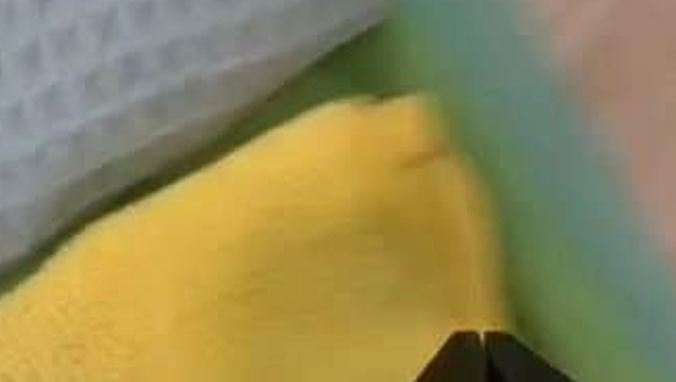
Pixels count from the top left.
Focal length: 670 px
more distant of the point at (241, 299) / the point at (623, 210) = point at (623, 210)
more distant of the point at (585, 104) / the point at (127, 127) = point at (585, 104)
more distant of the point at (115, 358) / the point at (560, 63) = point at (560, 63)
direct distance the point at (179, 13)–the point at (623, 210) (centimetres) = 12.5
